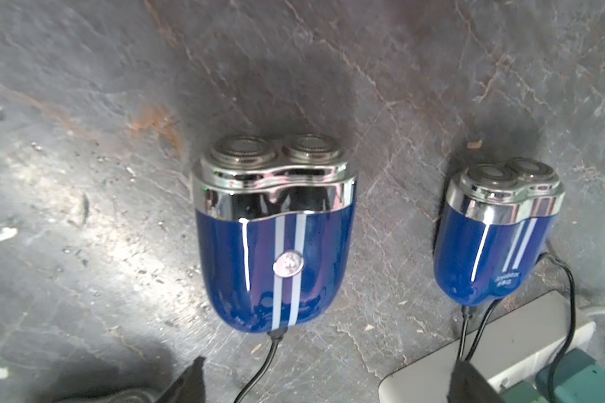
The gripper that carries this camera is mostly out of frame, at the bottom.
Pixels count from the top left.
The approach depth from the fingertips to the blue shaver is about 3 centimetres.
Centering the claw on the blue shaver means moving it 2 centimetres left and 3 centimetres up.
